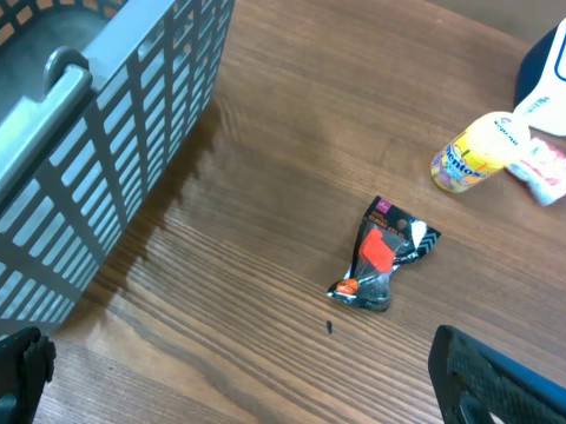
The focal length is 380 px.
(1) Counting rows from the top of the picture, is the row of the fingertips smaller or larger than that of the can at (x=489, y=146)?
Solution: larger
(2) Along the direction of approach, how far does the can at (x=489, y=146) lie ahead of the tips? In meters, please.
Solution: 0.311
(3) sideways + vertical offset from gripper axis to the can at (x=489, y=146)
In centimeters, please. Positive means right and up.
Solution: [25.8, -3.9]
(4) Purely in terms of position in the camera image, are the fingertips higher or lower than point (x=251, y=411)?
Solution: higher
